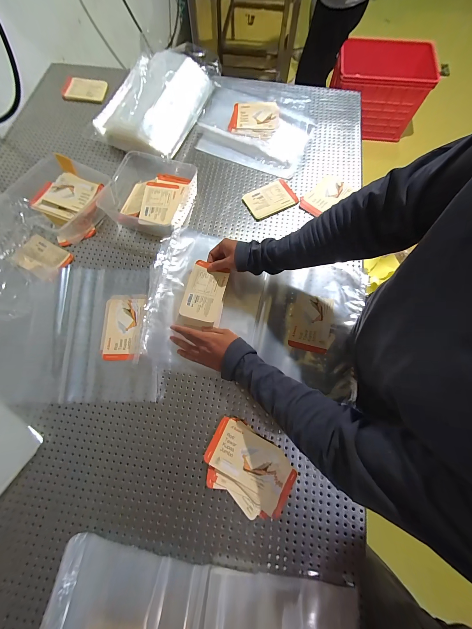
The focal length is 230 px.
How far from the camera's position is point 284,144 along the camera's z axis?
2.176ft

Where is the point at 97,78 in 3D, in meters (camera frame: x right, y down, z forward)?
(-0.449, -0.764, 0.728)

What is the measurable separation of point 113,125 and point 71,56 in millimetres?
641

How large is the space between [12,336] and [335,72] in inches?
80.05

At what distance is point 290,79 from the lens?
196.6 centimetres

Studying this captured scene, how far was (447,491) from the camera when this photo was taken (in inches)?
7.33

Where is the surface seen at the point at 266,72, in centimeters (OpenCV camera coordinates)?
(24.7, -192.7, 179.5)

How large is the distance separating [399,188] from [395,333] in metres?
0.192

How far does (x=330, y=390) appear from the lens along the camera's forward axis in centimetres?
46.3

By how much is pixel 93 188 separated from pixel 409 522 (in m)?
0.814

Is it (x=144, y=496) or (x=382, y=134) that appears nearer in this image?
(x=144, y=496)

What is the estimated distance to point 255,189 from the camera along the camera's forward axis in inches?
24.67

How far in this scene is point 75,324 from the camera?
1.670 ft

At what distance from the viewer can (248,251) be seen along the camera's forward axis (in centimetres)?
45.4

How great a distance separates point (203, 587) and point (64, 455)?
337mm

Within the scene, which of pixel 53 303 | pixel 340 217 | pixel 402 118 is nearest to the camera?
pixel 340 217

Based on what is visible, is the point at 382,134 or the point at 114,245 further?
the point at 382,134

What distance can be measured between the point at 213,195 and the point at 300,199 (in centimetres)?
23.7

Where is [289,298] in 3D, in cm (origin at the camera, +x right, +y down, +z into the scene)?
(12.4, -3.6, 52.2)

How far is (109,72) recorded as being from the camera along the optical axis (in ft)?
2.439

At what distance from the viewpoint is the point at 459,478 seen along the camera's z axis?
18.2 cm

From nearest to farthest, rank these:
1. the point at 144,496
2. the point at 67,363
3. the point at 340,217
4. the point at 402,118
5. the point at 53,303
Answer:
the point at 340,217 → the point at 144,496 → the point at 67,363 → the point at 53,303 → the point at 402,118

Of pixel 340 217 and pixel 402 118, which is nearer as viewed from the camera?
pixel 340 217
